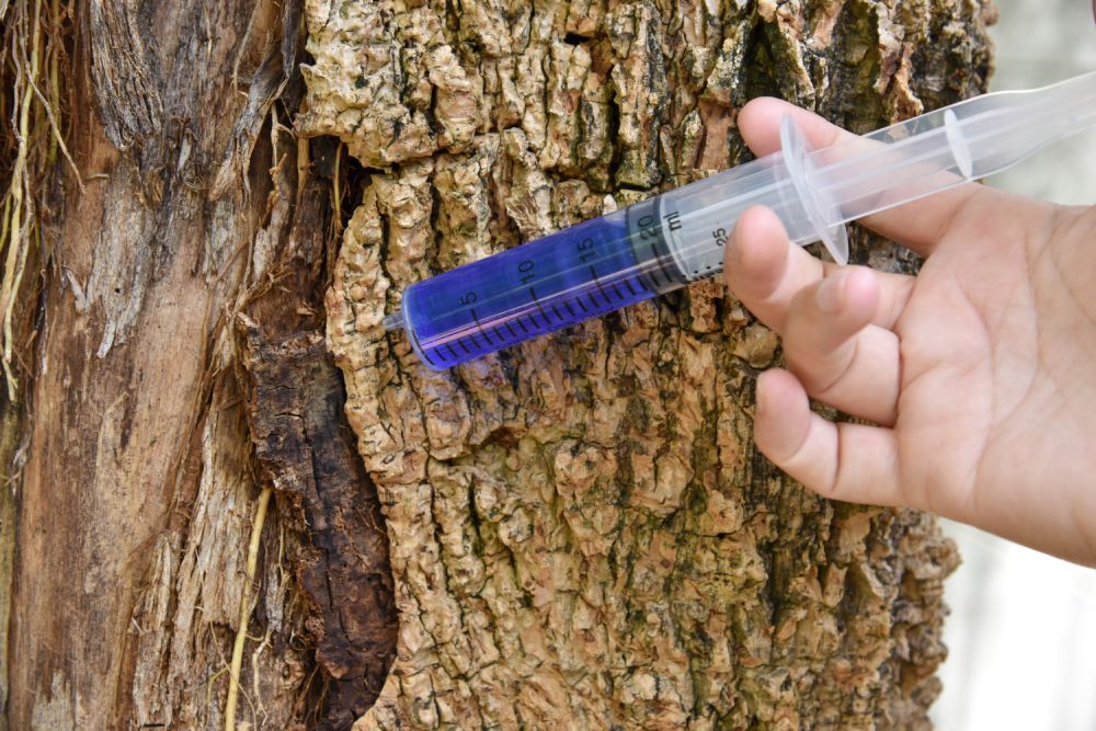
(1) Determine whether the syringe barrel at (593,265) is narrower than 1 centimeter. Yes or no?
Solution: No
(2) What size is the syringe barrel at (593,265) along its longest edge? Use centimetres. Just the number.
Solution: 10
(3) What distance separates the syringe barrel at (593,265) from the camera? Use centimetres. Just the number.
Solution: 26
